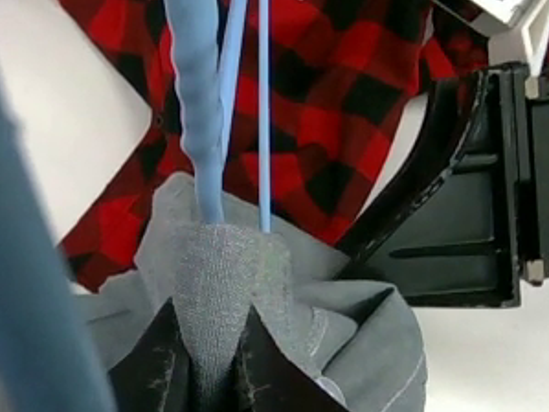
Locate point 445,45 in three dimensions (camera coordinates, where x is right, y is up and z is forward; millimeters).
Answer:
(136, 129, 595)

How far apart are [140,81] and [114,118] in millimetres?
36

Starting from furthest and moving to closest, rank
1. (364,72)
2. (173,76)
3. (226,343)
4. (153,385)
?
(364,72)
(173,76)
(226,343)
(153,385)

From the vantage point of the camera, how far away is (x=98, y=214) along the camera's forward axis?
51.4 cm

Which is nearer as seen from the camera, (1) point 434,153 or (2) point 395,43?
(1) point 434,153

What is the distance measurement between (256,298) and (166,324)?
0.054ft

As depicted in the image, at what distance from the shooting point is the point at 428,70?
581mm

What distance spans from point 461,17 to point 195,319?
265 mm

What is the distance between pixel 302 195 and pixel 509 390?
0.20m

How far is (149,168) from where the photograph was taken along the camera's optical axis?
53.6 cm

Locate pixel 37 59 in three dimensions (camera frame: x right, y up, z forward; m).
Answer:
(-0.195, 0.120, 0.577)

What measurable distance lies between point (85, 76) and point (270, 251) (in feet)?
1.58

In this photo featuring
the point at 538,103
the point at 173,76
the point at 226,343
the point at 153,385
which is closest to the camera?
the point at 153,385

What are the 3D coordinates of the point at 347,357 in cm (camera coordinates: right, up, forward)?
(3.1, -6.4, 30.7)

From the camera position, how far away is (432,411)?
0.49 meters

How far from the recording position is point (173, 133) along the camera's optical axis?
0.52 meters

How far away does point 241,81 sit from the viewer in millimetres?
559

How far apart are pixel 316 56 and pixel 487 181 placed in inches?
10.98

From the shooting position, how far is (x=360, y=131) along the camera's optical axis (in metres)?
0.55

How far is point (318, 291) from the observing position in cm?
31.0

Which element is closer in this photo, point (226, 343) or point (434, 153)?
point (226, 343)

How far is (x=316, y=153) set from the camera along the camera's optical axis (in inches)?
21.88

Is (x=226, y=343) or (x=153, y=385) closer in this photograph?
(x=153, y=385)
